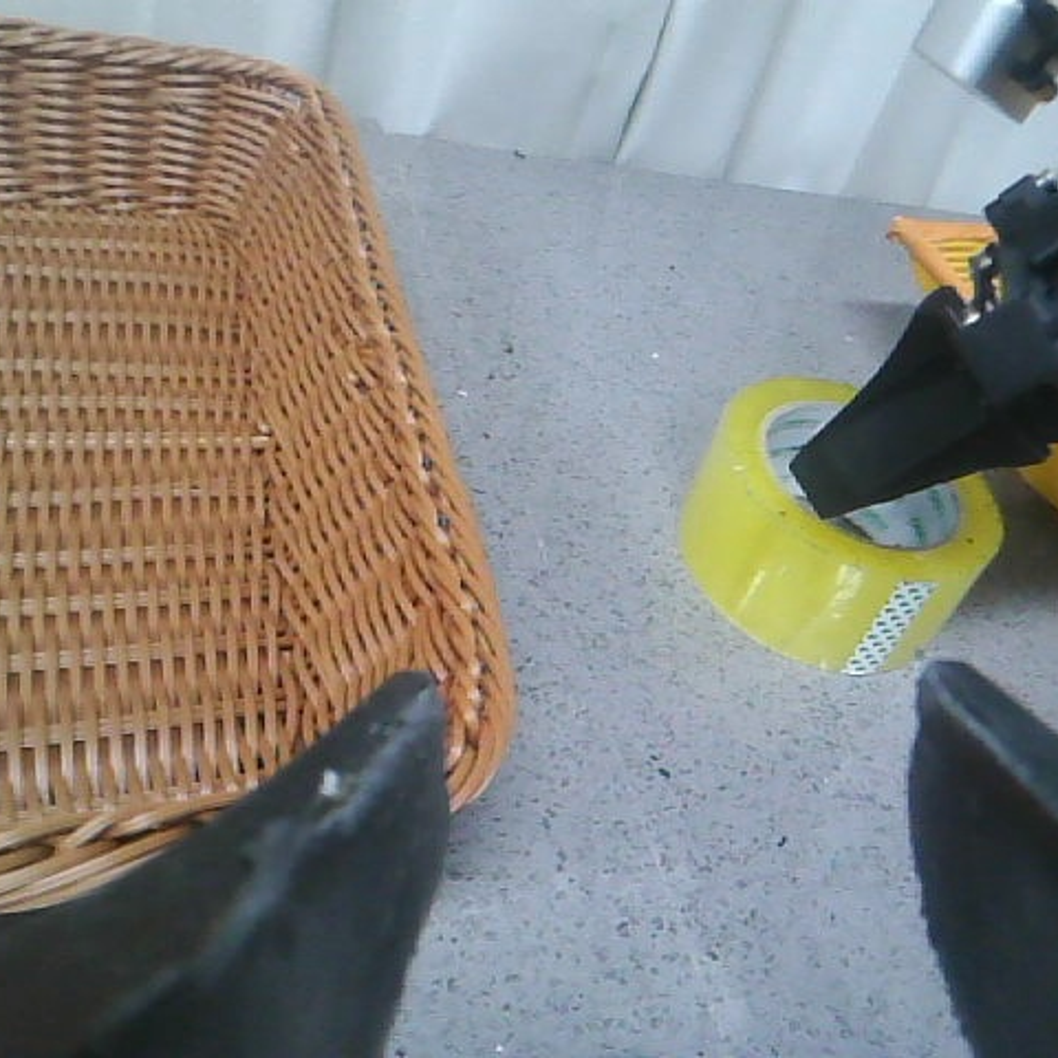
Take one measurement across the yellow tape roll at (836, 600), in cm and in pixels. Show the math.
Actual span ≈ 10.3 cm
Edges: (710, 446), (949, 615)
Span in the image = sqrt((949 - 710)^2 + (615 - 446)^2) = 293 px
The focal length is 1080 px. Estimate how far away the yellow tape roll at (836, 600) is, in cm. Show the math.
Distance = focal length * actual span / span in the image = 1080 * 10.3 / 293 = 38.0 cm
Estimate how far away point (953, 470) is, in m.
0.33
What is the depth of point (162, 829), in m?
0.20
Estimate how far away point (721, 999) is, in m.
0.28
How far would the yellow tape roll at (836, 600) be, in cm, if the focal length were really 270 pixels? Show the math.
Distance = focal length * actual span / span in the image = 270 * 10.3 / 293 = 9.5 cm
